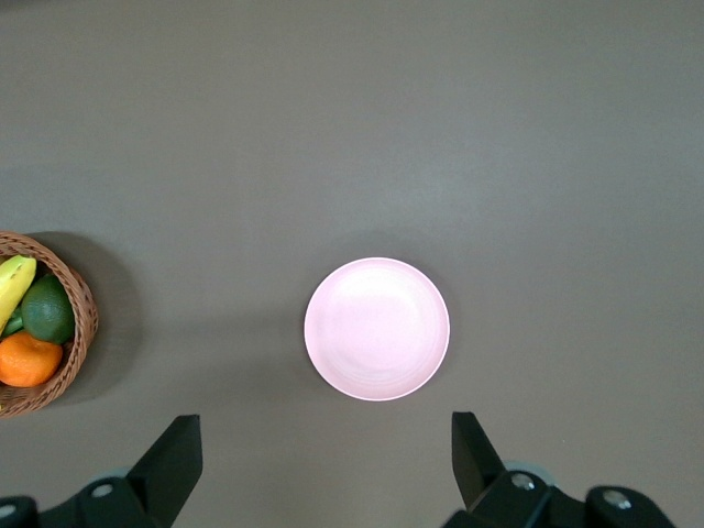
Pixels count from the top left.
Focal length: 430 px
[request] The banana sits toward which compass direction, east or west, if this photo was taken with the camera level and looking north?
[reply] west
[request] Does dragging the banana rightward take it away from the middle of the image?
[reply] no
